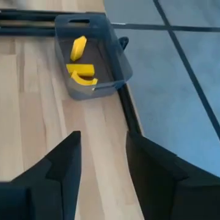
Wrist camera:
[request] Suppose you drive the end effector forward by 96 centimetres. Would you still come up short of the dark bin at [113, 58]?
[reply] no
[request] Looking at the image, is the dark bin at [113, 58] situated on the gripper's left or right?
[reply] right
